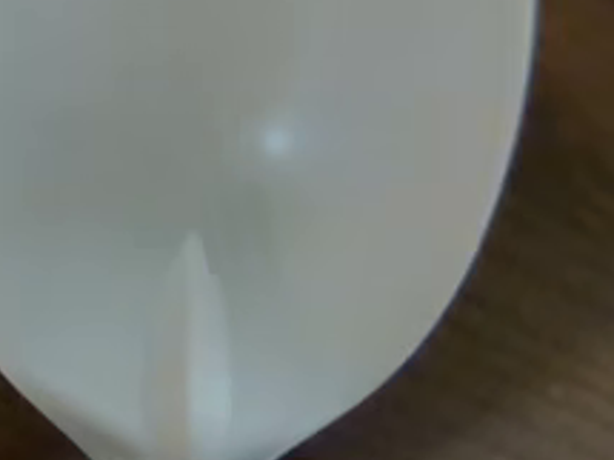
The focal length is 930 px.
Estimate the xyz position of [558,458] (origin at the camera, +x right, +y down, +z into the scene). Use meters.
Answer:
(0.024, 0.022, 0.095)

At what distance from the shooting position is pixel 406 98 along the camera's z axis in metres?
0.067

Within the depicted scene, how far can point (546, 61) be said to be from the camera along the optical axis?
0.241ft

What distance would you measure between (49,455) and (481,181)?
0.046m

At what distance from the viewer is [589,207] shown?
81mm

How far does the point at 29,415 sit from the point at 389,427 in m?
0.033

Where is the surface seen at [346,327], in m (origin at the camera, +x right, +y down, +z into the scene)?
(0.003, 0.008, 0.075)

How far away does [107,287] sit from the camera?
0.229 ft

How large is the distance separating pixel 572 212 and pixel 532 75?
0.013 meters

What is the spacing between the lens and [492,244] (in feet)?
0.265

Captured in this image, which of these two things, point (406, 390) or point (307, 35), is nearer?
point (307, 35)

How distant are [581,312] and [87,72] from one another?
4.9cm

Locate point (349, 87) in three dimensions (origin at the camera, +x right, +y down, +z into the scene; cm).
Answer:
(0.3, -1.0, 6.6)

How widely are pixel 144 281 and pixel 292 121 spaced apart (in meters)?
0.016

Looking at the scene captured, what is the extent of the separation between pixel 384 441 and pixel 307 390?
0.054ft

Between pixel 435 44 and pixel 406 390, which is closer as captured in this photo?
pixel 435 44

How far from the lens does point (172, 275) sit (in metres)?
0.070

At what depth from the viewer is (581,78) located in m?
0.075

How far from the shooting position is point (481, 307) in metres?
0.084

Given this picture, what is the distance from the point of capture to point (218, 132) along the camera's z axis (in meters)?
0.066

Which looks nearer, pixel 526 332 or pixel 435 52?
pixel 435 52
